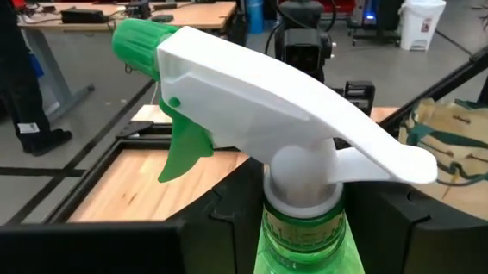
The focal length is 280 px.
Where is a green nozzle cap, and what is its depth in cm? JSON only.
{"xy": [139, 35], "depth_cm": 7.4}
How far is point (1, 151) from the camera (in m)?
1.921
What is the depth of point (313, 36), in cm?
33.9
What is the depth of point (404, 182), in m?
0.073
